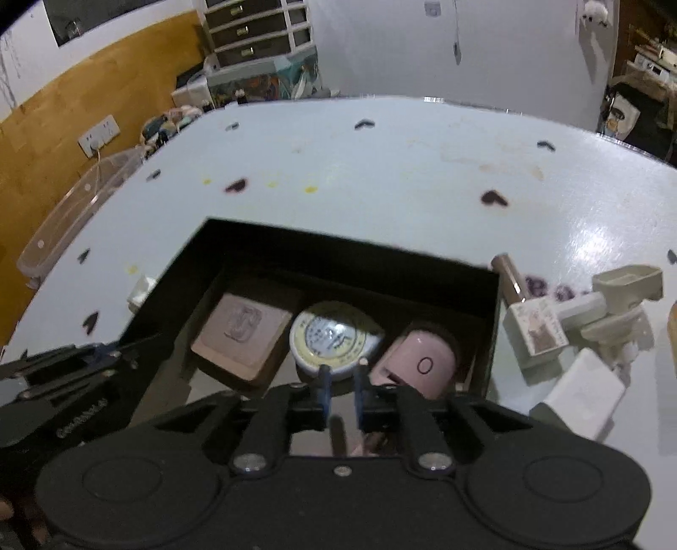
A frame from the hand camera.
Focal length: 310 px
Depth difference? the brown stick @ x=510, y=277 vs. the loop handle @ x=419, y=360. 32 mm
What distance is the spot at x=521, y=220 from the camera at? 254 mm
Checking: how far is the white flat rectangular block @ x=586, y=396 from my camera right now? 134 mm
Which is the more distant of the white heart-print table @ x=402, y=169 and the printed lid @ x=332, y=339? The white heart-print table
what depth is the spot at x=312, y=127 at 416 mm
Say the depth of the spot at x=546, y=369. 174 mm
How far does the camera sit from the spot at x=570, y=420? 129 mm
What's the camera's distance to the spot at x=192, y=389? 202 mm
